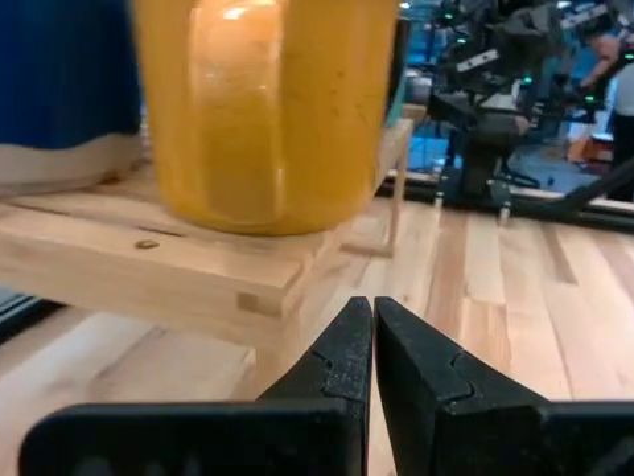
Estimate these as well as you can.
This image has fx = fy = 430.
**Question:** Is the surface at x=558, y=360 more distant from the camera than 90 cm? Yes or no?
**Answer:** no

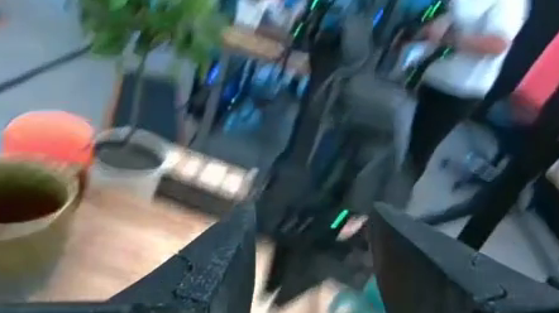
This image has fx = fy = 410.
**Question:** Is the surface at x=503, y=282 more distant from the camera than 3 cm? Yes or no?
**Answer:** yes

